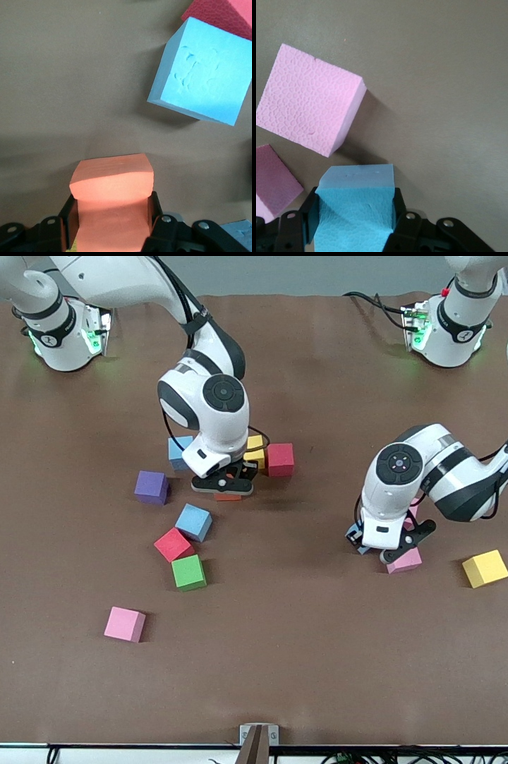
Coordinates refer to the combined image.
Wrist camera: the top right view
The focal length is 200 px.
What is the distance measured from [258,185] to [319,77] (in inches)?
3.83

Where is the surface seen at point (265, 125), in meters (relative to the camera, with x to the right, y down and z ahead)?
(-0.082, 0.000, 0.138)

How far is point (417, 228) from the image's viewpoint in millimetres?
104

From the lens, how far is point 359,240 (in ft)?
0.44

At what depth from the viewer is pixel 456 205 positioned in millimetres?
205

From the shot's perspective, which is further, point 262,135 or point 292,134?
point 262,135

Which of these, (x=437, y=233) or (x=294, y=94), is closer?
(x=437, y=233)

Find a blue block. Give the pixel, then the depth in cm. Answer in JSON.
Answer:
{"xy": [354, 210], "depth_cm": 13.4}

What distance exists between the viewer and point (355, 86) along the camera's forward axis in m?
0.14

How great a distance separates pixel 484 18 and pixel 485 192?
165mm

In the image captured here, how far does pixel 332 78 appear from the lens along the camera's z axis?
0.446 feet

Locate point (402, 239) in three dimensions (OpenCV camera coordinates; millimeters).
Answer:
(9, 50, 89)

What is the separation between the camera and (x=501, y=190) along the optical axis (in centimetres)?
20.4

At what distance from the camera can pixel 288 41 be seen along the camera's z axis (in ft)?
0.64

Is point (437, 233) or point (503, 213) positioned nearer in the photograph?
point (437, 233)

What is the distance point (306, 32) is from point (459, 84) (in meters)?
0.16

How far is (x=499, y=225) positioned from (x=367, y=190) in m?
0.16

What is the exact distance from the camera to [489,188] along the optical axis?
20.4cm
